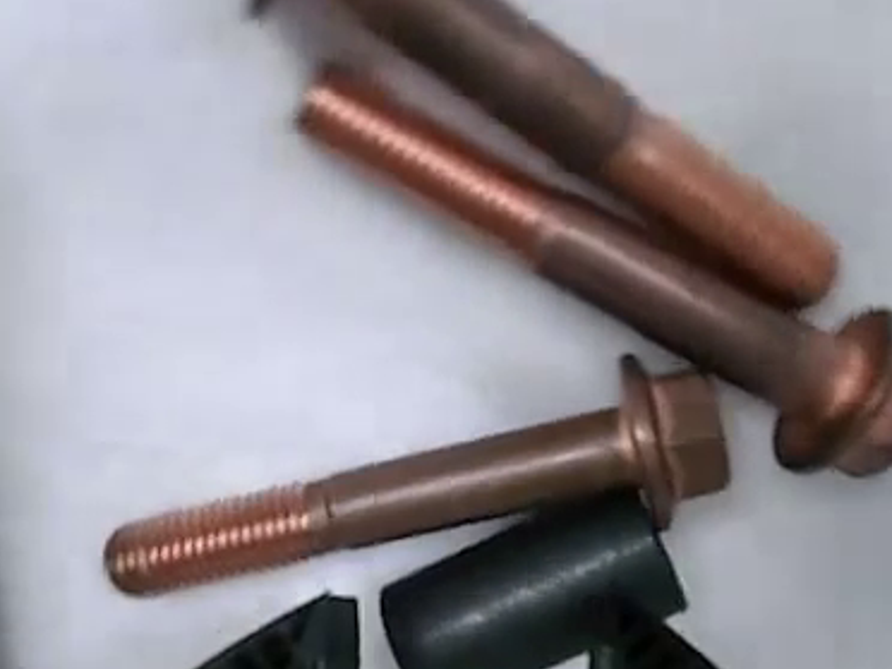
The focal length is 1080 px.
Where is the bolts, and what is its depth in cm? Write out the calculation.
Location: (413, 495)
Edges: (154, 515), (721, 418)
Apparent span = sqrt((721 - 154)^2 + (515 - 418)^2) = 575 px
Physical span: about 7.8 cm
Distance from the camera = focal length * physical span / apparent span = 1080 * 7.8 / 575 = 14.7 cm
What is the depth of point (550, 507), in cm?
14.5
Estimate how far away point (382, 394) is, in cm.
14.4
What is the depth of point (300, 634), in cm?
12.3
